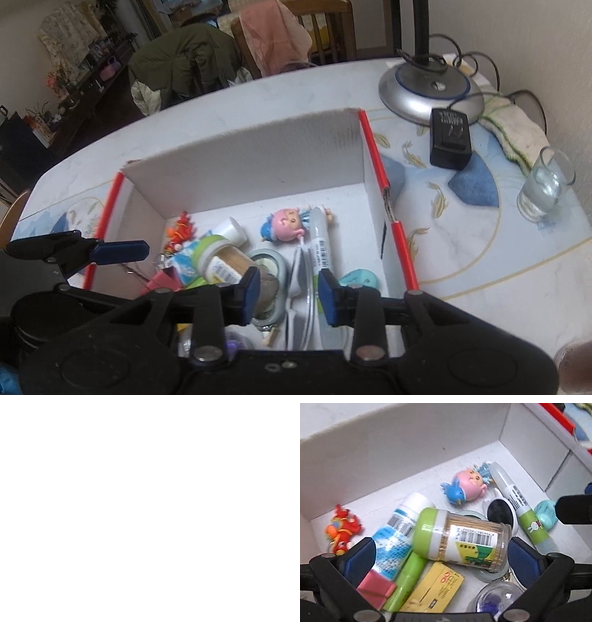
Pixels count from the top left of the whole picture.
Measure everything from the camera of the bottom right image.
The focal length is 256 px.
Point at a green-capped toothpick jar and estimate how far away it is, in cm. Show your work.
Position in the image: (461, 537)
Opposite edges: (455, 563), (465, 516)
Apparent size = √((465 − 455)² + (563 − 516)²) = 48 px
Physical size ≈ 4.2 cm
Depth = focal length × physical size / apparent size = 256 × 4.2 / 48 = 22.4 cm
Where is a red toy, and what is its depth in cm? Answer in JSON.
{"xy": [343, 529], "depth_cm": 24.6}
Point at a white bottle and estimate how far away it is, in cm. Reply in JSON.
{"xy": [397, 536], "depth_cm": 23.3}
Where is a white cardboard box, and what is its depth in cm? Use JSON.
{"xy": [390, 443], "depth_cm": 25.0}
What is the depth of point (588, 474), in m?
0.230
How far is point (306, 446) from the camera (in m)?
0.193
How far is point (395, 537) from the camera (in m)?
0.233
